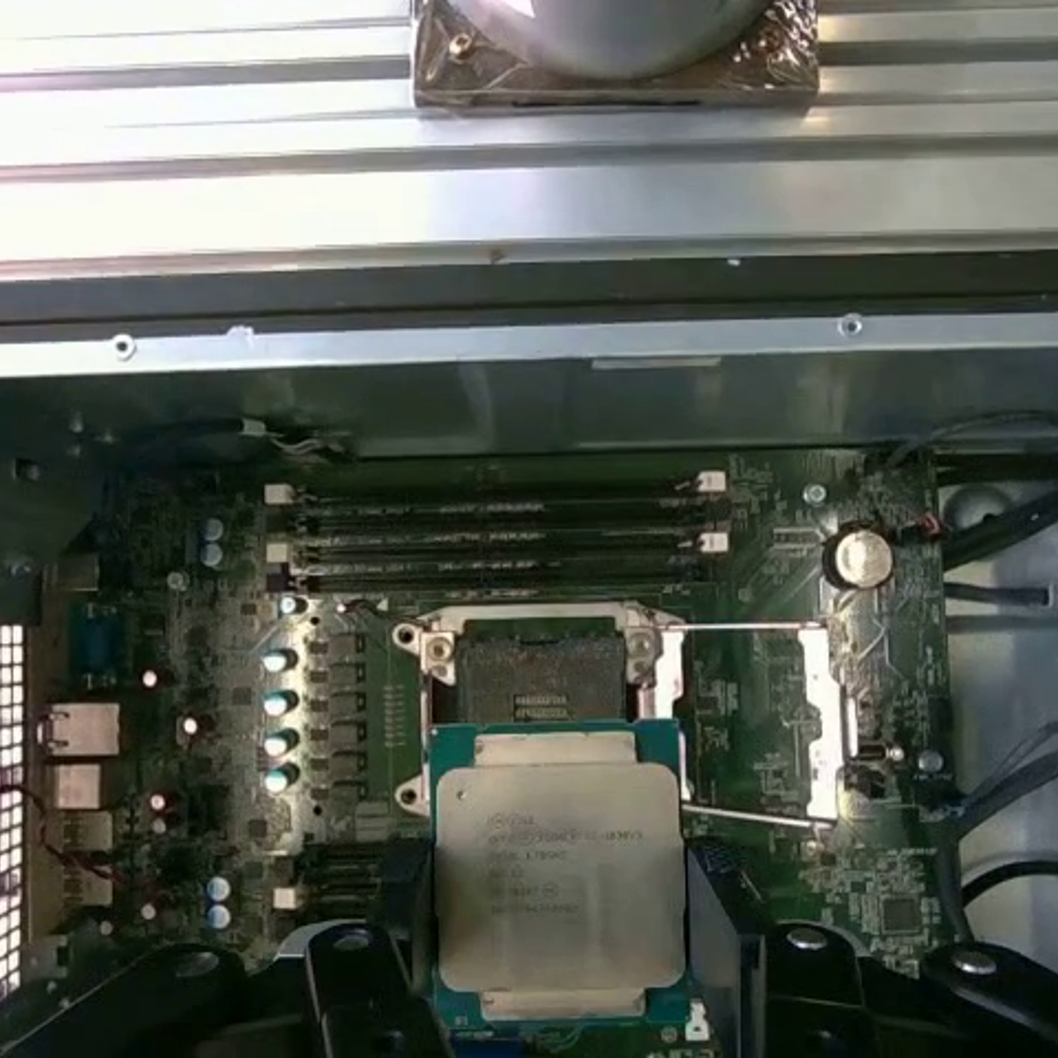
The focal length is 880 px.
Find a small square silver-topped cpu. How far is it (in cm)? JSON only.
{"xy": [560, 858], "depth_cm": 15.3}
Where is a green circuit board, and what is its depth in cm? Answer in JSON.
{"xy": [300, 563], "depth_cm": 30.1}
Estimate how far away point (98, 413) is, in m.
0.24
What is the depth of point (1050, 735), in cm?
31.5
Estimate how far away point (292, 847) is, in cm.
30.5
